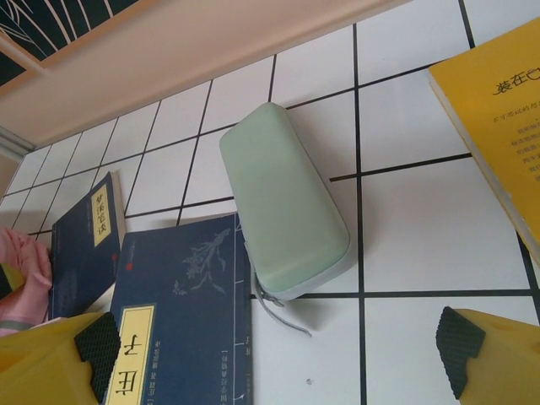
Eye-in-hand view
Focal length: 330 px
The horizontal direction the yellow book must move in the image to reach the green case seen at (283, 202) is left.
In image terms, the vertical direction the yellow book must move to reach the green case seen at (283, 202) is down.
